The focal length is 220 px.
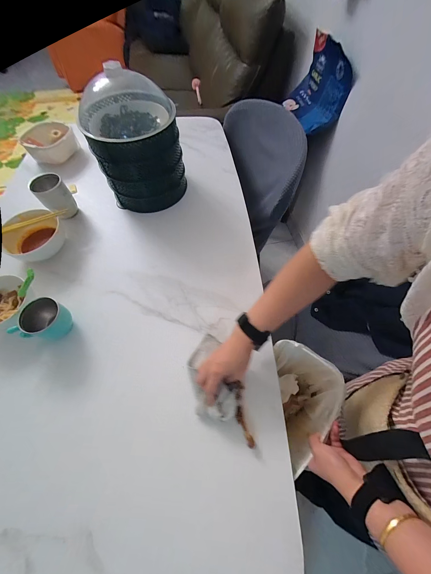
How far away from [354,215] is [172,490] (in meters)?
0.543

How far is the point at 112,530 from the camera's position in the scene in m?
0.358

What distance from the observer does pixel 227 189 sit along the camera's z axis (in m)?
0.721

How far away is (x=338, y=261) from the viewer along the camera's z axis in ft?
0.987

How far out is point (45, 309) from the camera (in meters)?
0.456

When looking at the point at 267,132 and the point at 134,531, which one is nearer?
the point at 134,531

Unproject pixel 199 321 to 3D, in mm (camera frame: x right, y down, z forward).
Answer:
(-38, 81, 511)

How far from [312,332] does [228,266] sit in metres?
0.458

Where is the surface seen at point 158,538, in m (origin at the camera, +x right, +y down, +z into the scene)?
(-0.094, 0.413, 0.359)

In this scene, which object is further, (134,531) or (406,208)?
(134,531)

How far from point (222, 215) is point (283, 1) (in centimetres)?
83.0

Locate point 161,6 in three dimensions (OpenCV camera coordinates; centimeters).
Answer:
(-31.7, -164.2, 128.2)

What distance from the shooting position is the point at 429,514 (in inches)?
10.63

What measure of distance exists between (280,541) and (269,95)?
1.986 metres

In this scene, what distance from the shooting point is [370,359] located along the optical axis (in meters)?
0.668

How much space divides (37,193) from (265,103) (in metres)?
0.792

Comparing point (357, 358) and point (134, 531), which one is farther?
point (357, 358)

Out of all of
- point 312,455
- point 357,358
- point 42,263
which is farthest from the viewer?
point 357,358

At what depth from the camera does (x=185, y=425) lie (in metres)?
0.463

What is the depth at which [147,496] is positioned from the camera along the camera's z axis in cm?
39.6

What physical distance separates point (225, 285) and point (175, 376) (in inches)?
9.66

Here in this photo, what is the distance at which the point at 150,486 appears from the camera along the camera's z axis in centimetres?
40.5

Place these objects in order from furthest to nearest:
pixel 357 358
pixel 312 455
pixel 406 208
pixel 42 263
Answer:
1. pixel 357 358
2. pixel 42 263
3. pixel 312 455
4. pixel 406 208
